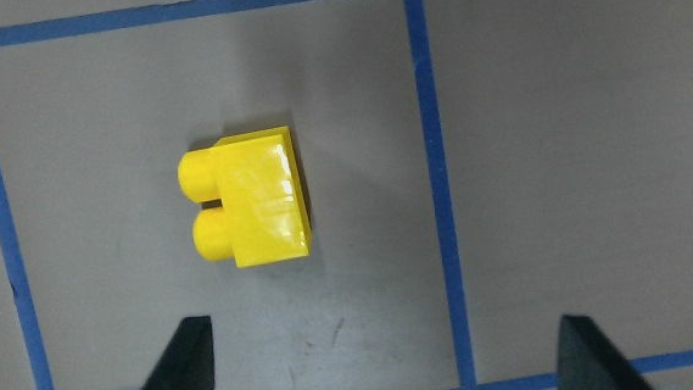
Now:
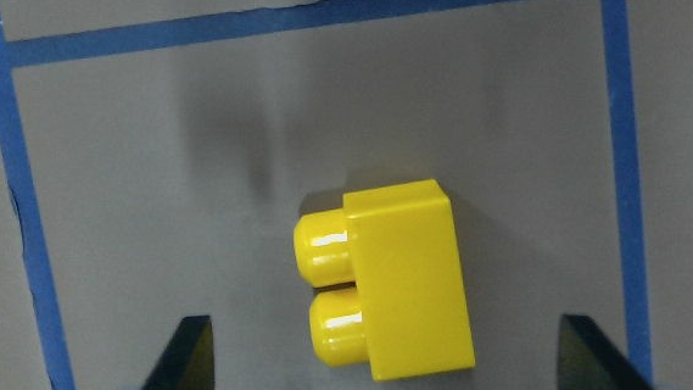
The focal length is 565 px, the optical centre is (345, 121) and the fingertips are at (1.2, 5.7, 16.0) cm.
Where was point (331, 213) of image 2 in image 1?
[205, 151]
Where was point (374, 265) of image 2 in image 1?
[233, 186]
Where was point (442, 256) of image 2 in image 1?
[282, 178]
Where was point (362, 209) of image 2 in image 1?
[226, 146]
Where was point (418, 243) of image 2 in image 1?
[264, 169]
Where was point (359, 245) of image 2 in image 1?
[223, 172]
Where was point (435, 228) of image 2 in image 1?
[276, 157]
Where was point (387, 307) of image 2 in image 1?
[245, 216]
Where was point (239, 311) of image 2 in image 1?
[147, 225]
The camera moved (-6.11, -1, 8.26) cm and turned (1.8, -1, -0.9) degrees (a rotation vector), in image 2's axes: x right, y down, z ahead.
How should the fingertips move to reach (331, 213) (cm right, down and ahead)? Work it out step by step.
Same point in image 1: (205, 151)
Lens distortion: small
With the camera's turn undone = (205, 151) rotated by (-1.8, 1, 0.9) degrees = (215, 167)
Shift in x = 215 − 331 = -116 px
Pixels from centre = 215 − 345 = -130 px
Depth = (focal length × move right − pixels from centre × move ahead) / shift = (565 × (-6.11) − (-130) × 8.26) / (-116) = (-3452.15 − (-1073.8)) / (-116) = -2378.35 / (-116) = 20.5 cm
Right of the camera = (x − centre x) × depth / focal length = (331 − 345) × 20.5 / 565 = -0.5 cm
Down from the camera = (y − centre y) × depth / focal length = (213 − 121) × 20.5 / 565 = 3.3 cm
Offset = (right, down, depth) − fingertips = (-0.5, 3.3, 20.5) − (1.2, 5.7, 16.0) = (-1.7, -2.4, 4.5) cm
Between the fingers? no
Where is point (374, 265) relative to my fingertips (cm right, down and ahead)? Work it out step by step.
Same point in image 1: (233, 186)
Lens distortion: small
With the camera's turn undone = (233, 186) rotated by (-1.8, 1, 0.9) degrees = (242, 202)
Shift in x = 242 − 374 = -132 px
Pixels from centre = 242 − 345 = -103 px
Depth = (focal length × move right − pixels from centre × move ahead) / shift = (565 × (-6.11) − (-103) × 8.26) / (-132) = (-3452.15 − (-850.78)) / (-132) = -2601.37 / (-132) = 19.7 cm
Right of the camera = (x − centre x) × depth / focal length = (374 − 345) × 19.7 / 565 = 1.0 cm
Down from the camera = (y − centre y) × depth / focal length = (265 − 121) × 19.7 / 565 = 5.0 cm
Offset = (right, down, depth) − fingertips = (1.0, 5.0, 19.7) − (1.2, 5.7, 16.0) = (-0.2, -0.7, 3.7) cm
Between the fingers? no
